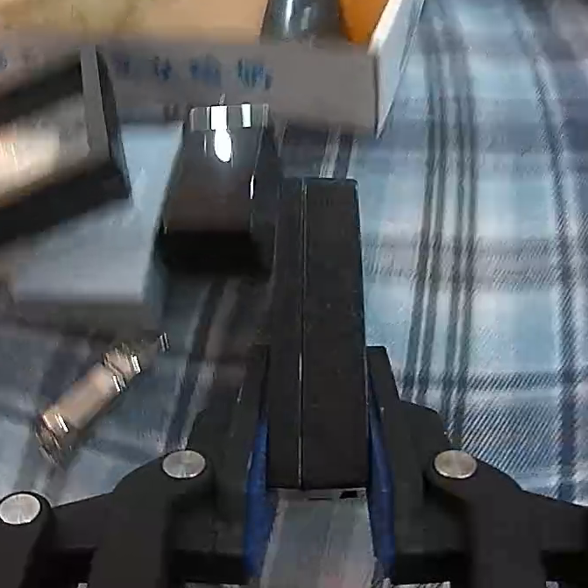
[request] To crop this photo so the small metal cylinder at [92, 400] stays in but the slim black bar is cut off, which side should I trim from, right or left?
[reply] Right
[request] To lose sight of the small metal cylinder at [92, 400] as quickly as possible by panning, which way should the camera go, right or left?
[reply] Right
